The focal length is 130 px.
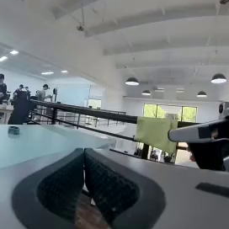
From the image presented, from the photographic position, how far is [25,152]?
584 mm

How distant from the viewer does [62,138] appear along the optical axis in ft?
3.378

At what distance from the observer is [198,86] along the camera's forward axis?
21.196ft

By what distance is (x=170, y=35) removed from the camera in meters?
3.870

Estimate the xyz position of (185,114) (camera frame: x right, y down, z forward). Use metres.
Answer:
(4.240, 0.137, 7.538)

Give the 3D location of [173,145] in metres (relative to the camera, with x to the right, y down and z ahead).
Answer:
(0.518, 0.285, 1.140)

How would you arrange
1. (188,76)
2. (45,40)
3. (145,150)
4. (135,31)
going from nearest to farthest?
1. (145,150)
2. (45,40)
3. (135,31)
4. (188,76)

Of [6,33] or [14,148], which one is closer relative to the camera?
[14,148]

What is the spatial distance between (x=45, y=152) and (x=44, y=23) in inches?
138.94

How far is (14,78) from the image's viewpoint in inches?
177.80

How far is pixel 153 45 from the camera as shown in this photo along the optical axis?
14.390 feet

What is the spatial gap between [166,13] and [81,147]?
386.4cm

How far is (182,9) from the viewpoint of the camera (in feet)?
8.521

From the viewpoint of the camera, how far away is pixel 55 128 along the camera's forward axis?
1.318 metres

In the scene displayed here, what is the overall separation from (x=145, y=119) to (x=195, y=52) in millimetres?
5036

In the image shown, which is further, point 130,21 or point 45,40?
point 130,21

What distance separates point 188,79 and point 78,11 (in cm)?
624.7
